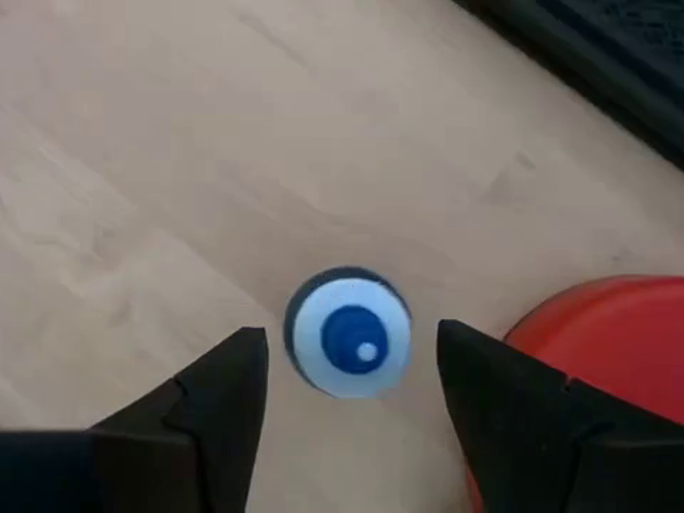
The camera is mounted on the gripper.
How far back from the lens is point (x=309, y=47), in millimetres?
221 millimetres.
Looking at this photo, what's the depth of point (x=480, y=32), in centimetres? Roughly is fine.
22 centimetres.
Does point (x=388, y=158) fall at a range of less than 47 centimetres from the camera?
Yes.
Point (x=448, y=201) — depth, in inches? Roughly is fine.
9 inches.
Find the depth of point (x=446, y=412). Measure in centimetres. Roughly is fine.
21 centimetres.
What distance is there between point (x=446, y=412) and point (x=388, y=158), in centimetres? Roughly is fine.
12 centimetres.
